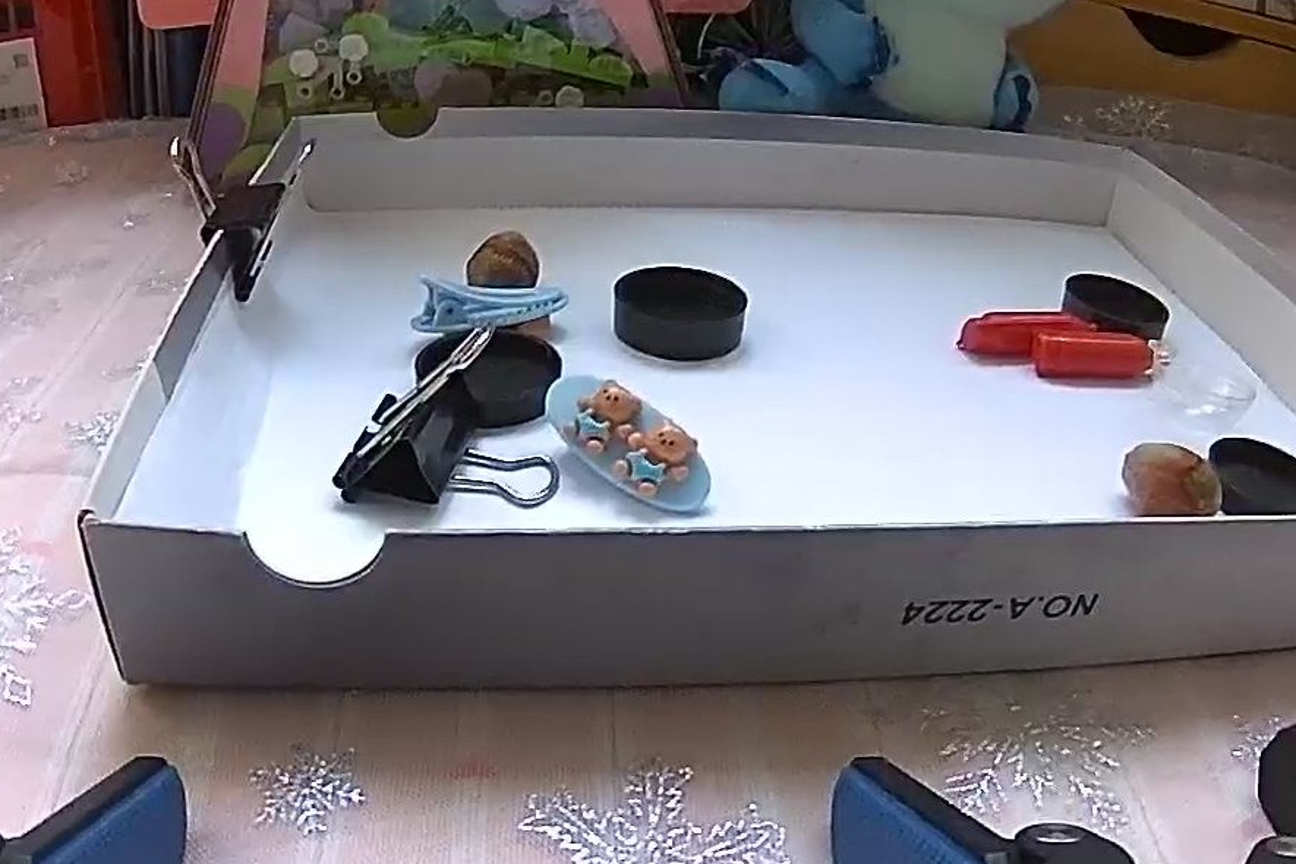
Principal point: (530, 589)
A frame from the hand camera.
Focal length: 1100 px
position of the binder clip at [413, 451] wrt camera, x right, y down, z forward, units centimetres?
(-2.0, -1.2, 21.0)

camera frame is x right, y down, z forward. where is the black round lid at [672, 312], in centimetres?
(3.8, -4.9, 26.3)

